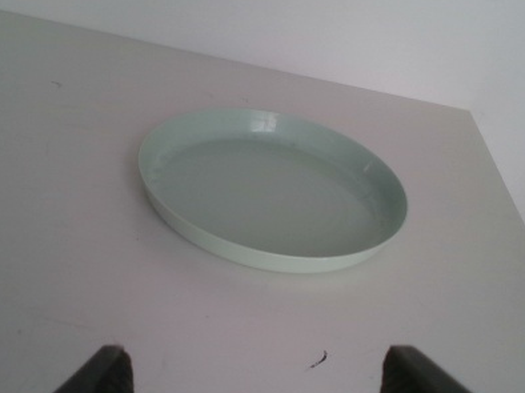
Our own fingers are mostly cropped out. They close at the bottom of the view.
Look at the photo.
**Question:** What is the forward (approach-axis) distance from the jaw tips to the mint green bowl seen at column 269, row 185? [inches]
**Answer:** Roughly 12.4 inches.

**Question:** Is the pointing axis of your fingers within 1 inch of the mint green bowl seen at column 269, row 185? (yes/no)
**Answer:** No.

